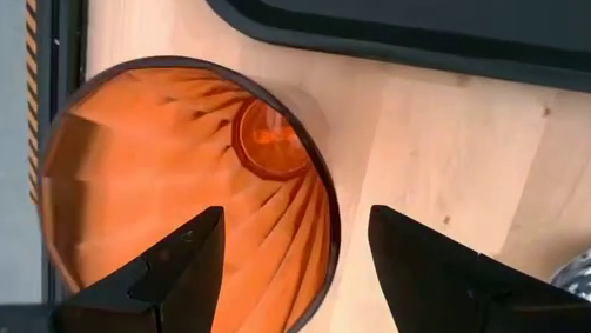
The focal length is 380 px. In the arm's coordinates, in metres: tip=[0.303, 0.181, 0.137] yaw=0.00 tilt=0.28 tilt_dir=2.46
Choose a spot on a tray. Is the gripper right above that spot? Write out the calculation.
Tray: at (519, 11)
Where the gripper would land: (337, 149)
Error right in the picture ≈ 0.100 m
Error up in the picture ≈ 0.081 m
Picture right, in the arm's axes = (cos(yaw), sin(yaw)) = (cos(0.00), sin(0.00)) = (1.000, 0.000)
Picture up, in the arm's axes = (-sin(yaw), cos(yaw)) = (0.000, 1.000)
Move = error right × picture right + error up × picture up = 0.100 × (1.000, 0.000) + 0.081 × (0.000, 1.000) = (0.100, 0.081) m
Goal = tip + move = (0.303, 0.181) + (0.100, 0.081) = (0.403, 0.262) m
Distance to move = √(0.100² + 0.081²) = 0.129 m
Lined up (within 0.02 m)? 0.129 ≥ 0.02, so no
